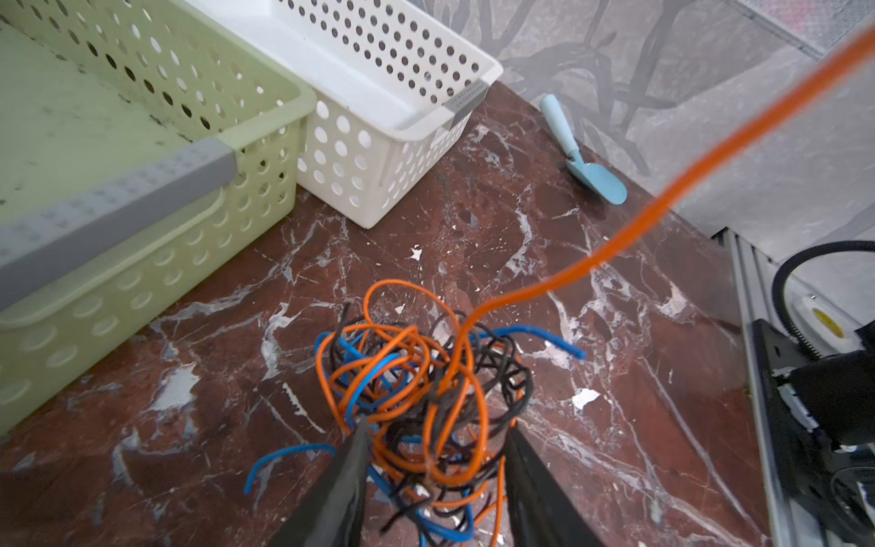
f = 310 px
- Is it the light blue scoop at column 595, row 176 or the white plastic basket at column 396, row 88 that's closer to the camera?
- The white plastic basket
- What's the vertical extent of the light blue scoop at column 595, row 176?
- 0.029 meters
